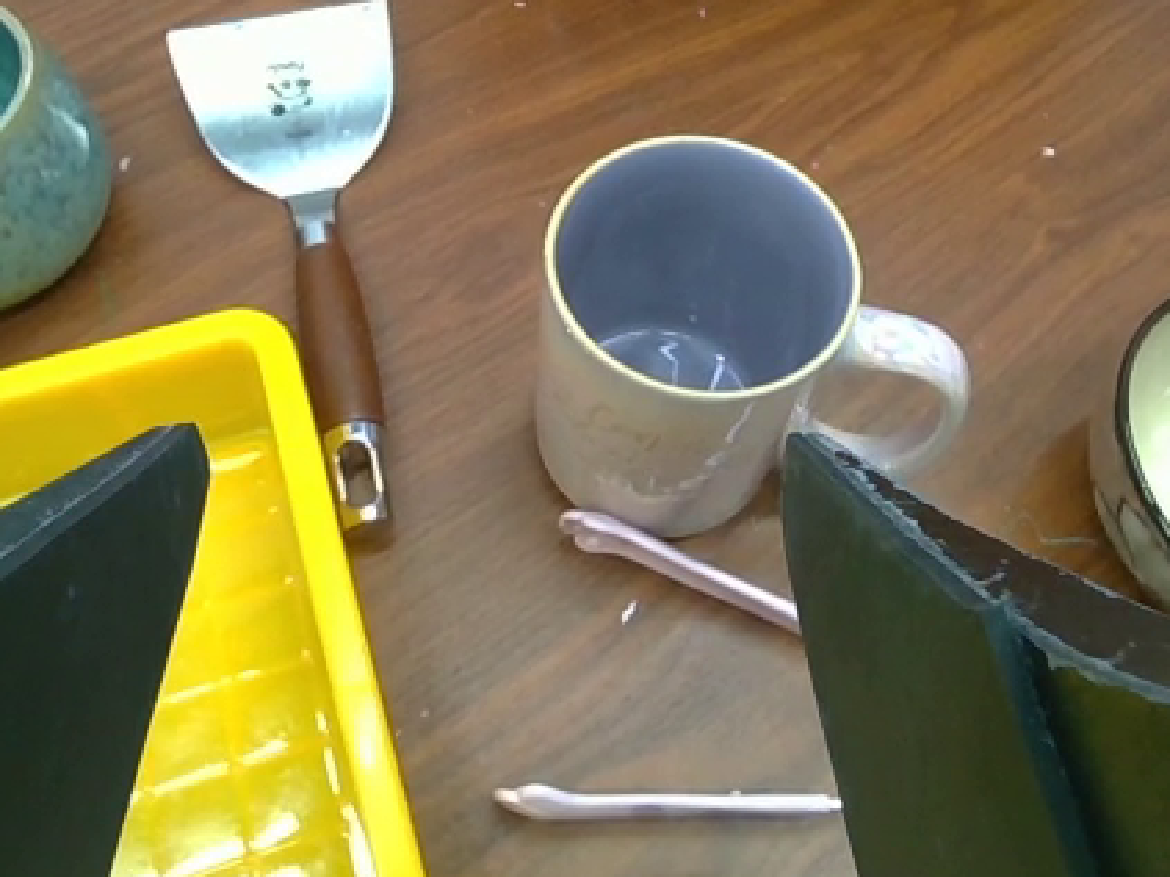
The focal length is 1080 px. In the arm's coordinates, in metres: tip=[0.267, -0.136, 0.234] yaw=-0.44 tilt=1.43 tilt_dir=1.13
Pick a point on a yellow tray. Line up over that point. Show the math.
Yellow tray: pixel (269, 825)
Spot straight below the gripper: (513, 754)
Offset right in the picture ≈ -0.072 m
Offset up in the picture ≈ -0.021 m
Picture right, in the arm's axes = (cos(yaw), sin(yaw)) = (cos(-0.44), sin(-0.44)) = (0.905, -0.426)
Picture up, in the arm's axes = (-sin(yaw), cos(yaw)) = (0.426, 0.905)
Move = offset right × picture right + offset up × picture up = -0.072 × (0.905, -0.426) + (-0.021) × (0.426, 0.905) = (-0.074, 0.012) m
New position = tip + move = (0.267, -0.136) + (-0.074, 0.012) = (0.193, -0.124) m
Distance to move = √((-0.074)² + 0.012²) = 0.075 m
Lined up before the move (within 0.02 m)? 0.075 ≥ 0.02, so no
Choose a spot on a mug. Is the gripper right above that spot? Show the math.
Mug: pixel (701, 264)
Spot straight below the gripper: (513, 754)
Offset right in the picture ≈ 0.061 m
Offset up in the picture ≈ 0.138 m
Picture right, in the arm's axes = (cos(yaw), sin(yaw)) = (cos(-0.44), sin(-0.44)) = (0.905, -0.426)
Picture up, in the arm's axes = (-sin(yaw), cos(yaw)) = (0.426, 0.905)
Move = offset right × picture right + offset up × picture up = 0.061 × (0.905, -0.426) + 0.138 × (0.426, 0.905) = (0.114, 0.099) m
New position = tip + move = (0.267, -0.136) + (0.114, 0.099) = (0.381, -0.037) m
Distance to move = √(0.114² + 0.099²) = 0.151 m
Lined up (within 0.02 m)? 0.151 ≥ 0.02, so no
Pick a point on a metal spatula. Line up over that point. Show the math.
Metal spatula: pixel (289, 92)
Spot straight below the gripper: (513, 754)
Offset right in the picture ≈ -0.096 m
Offset up in the picture ≈ 0.248 m
Picture right, in the arm's axes = (cos(yaw), sin(yaw)) = (cos(-0.44), sin(-0.44)) = (0.905, -0.426)
Picture up, in the arm's axes = (-sin(yaw), cos(yaw)) = (0.426, 0.905)
Move = offset right × picture right + offset up × picture up = -0.096 × (0.905, -0.426) + 0.248 × (0.426, 0.905) = (0.019, 0.265) m
New position = tip + move = (0.267, -0.136) + (0.019, 0.265) = (0.286, 0.129) m
Distance to move = √(0.019² + 0.265²) = 0.266 m
Lined up before the move (within 0.02 m)? 0.266 ≥ 0.02, so no
